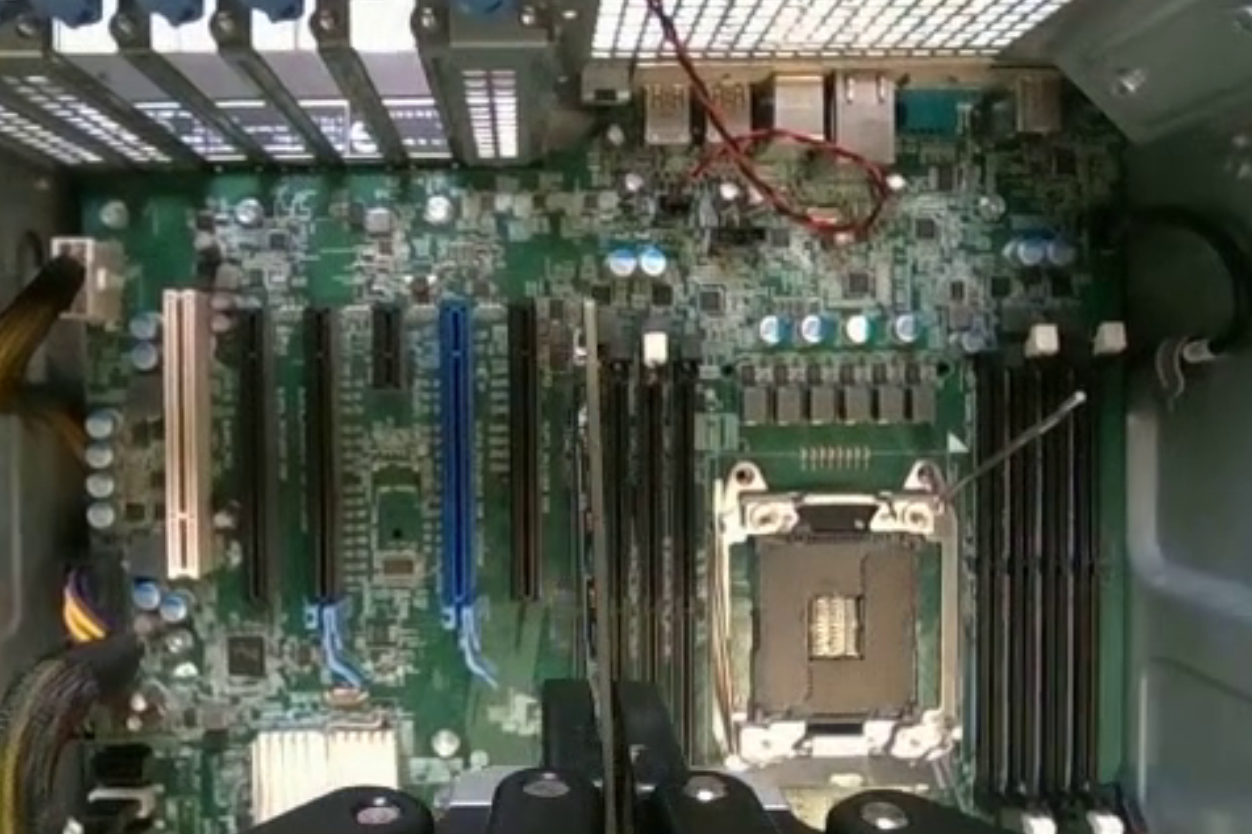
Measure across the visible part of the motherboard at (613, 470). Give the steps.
Actual size: about 31.7 cm
Edge pixels: (87, 487), (1115, 454)
Size in pixels = sqrt((1115 - 87)^2 + (487 - 454)^2) = 1029 px
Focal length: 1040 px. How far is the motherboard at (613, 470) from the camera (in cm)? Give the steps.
Depth = focal length * actual size / size in pixels = 1040 * 31.7 / 1029 = 32.0 cm
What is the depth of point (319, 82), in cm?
23.8
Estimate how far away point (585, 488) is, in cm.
31.7
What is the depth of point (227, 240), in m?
0.321
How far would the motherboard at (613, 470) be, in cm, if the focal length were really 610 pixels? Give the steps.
Depth = focal length * actual size / size in pixels = 610 * 31.7 / 1029 = 18.8 cm
